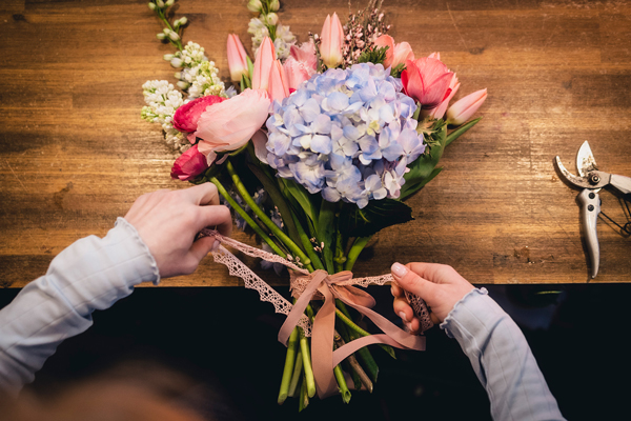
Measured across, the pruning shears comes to 7.9 centimeters.
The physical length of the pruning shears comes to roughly 19.9 centimeters.
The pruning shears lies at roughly 58.7 centimeters from the camera.
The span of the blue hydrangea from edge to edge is 14.5 centimeters.
